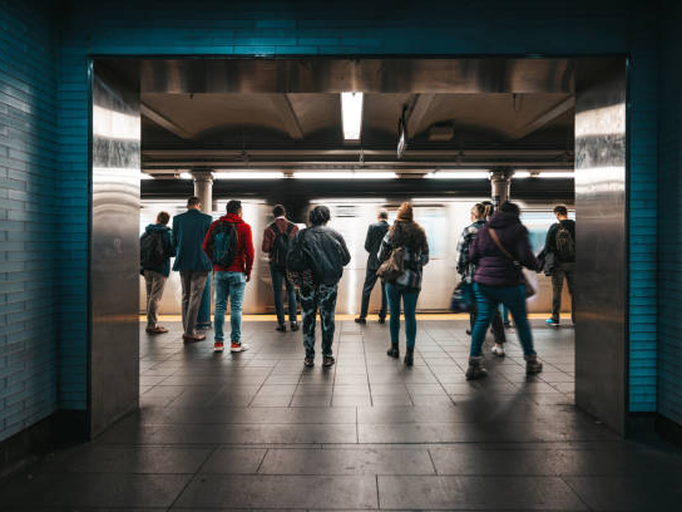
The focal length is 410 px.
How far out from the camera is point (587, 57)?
270cm

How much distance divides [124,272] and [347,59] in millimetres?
2175

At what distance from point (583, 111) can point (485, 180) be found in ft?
15.1

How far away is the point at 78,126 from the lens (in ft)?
8.73

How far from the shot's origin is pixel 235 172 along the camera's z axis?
7268mm

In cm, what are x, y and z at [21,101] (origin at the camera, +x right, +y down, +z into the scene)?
(-185, -90, 236)

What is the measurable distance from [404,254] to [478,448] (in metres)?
2.06

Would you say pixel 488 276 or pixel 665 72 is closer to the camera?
pixel 665 72

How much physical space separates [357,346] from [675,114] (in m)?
3.65

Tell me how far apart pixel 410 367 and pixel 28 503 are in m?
3.10

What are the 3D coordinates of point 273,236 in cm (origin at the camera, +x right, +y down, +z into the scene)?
(-95, -27, 581)

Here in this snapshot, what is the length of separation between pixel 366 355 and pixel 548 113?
4396mm

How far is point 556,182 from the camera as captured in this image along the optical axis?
25.0ft

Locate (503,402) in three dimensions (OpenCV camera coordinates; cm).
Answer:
(125, 113, 318)

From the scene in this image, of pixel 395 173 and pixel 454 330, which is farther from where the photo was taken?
pixel 395 173

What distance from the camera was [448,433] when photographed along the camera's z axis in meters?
2.62

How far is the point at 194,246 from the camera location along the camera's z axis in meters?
5.29

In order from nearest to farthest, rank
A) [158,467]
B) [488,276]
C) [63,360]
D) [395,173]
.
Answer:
[158,467] < [63,360] < [488,276] < [395,173]

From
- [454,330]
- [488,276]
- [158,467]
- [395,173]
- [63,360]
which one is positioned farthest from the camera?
[395,173]

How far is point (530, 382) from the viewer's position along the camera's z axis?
12.1 ft

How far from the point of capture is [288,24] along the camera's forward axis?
9.06 ft

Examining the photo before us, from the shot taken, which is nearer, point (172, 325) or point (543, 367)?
point (543, 367)

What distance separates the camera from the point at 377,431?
2666mm
